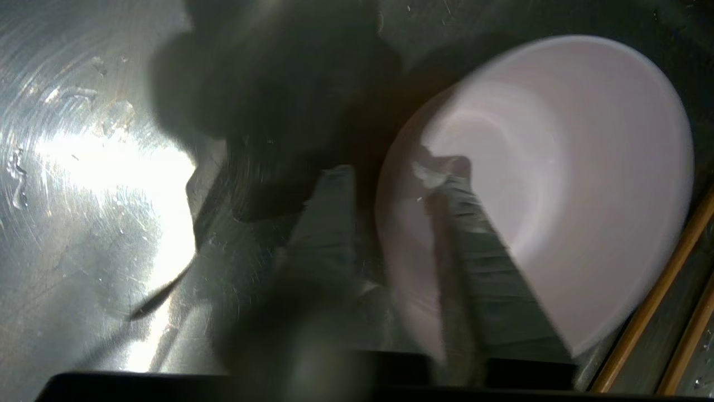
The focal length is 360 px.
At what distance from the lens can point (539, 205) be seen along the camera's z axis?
0.589 feet

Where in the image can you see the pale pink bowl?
(558, 168)

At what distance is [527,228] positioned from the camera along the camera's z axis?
181mm

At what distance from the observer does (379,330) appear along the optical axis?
174 millimetres

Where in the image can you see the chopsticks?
[653, 302]
